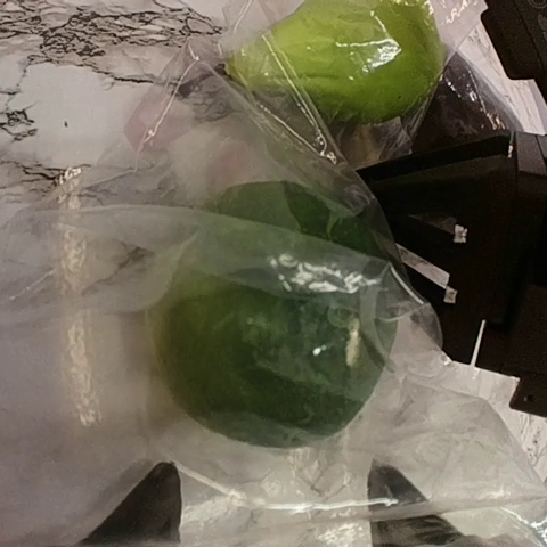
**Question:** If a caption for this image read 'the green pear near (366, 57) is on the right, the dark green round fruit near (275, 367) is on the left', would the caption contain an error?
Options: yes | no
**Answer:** no

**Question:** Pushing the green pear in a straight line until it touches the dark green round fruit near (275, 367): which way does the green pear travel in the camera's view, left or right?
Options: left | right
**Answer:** left

